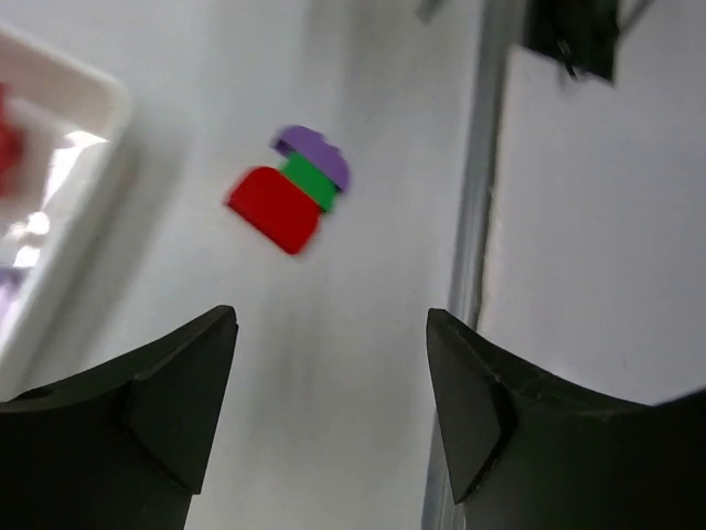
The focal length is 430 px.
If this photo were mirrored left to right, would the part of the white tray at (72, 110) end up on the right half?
yes

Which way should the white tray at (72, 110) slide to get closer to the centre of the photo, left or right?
right

